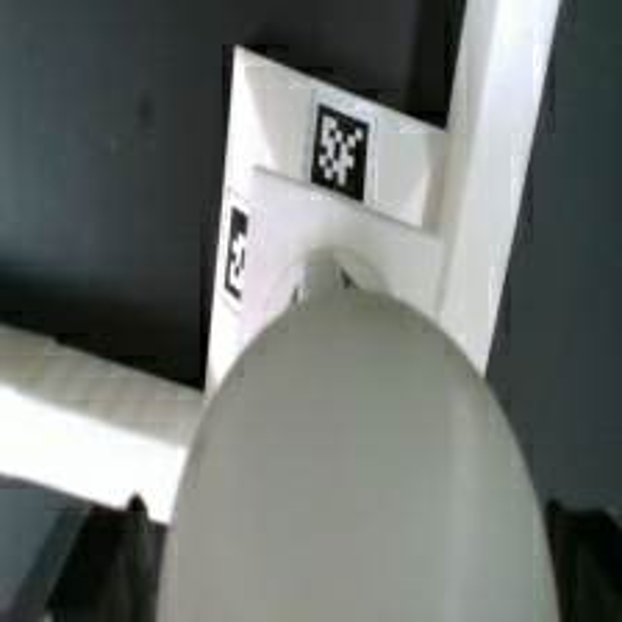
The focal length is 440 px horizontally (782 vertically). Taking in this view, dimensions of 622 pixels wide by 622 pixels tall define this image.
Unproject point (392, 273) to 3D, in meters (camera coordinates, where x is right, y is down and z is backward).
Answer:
(0.023, -0.005, -0.127)

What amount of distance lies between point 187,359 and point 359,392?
14.6 centimetres

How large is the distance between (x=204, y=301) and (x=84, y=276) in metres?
0.050

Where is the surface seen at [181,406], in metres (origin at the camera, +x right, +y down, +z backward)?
(-0.057, 0.024, -0.187)

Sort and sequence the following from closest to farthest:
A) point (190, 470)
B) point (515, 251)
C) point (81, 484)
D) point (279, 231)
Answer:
point (190, 470)
point (279, 231)
point (81, 484)
point (515, 251)

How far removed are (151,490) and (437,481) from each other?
139 mm

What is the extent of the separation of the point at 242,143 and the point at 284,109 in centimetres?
1.8

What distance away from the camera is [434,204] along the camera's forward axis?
17.5cm

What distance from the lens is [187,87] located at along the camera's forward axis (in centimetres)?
17.6

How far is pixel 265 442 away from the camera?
62mm

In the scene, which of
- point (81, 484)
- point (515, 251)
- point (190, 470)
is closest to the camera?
point (190, 470)

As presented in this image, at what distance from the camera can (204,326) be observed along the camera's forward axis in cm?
19.3

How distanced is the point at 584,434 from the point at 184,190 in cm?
19.5

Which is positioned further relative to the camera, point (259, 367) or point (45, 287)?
point (45, 287)

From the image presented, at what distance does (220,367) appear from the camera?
18.7 centimetres

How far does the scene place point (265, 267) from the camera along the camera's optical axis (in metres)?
0.127

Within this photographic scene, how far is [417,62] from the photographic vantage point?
17.7 cm

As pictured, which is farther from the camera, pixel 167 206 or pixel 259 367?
pixel 167 206

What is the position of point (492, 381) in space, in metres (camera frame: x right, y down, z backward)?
(0.082, 0.020, -0.203)

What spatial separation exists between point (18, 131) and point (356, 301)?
0.554 feet

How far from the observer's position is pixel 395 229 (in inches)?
4.95

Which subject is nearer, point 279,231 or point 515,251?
point 279,231

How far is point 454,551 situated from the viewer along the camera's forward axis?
0.060 metres
